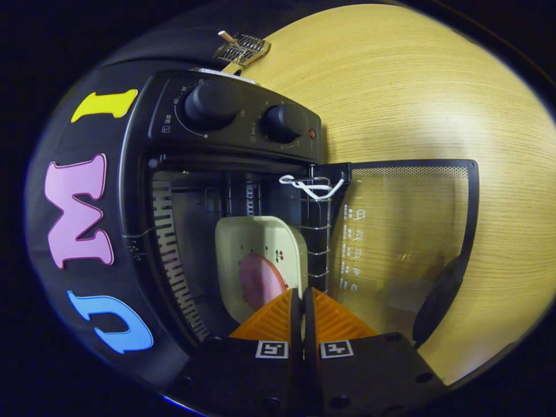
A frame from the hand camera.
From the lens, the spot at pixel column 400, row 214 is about 6.5 inches away.
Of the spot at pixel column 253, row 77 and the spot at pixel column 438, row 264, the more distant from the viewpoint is the spot at pixel column 253, row 77.
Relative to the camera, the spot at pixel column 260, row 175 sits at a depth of 6.5 inches.
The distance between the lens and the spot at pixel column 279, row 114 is 5.1 inches.
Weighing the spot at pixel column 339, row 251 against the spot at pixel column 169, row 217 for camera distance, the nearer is the spot at pixel column 169, row 217.
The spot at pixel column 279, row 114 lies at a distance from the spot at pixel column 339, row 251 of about 7.4 inches.
